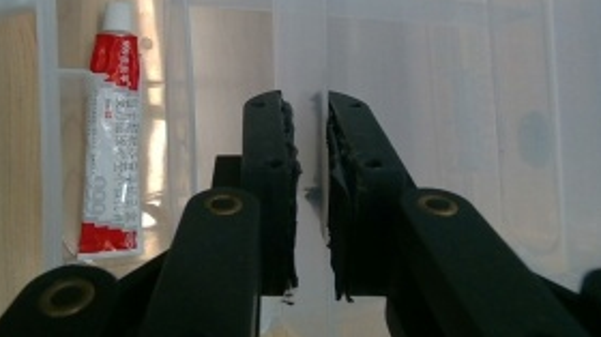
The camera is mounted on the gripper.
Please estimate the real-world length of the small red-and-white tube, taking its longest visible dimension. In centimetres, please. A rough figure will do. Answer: 13 centimeters
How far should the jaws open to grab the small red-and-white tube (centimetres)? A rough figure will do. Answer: 3 centimeters
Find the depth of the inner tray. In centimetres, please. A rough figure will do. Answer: 13 centimeters
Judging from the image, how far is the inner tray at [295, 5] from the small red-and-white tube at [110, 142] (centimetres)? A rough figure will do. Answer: 15 centimeters
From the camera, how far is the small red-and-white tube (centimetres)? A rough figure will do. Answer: 24 centimeters
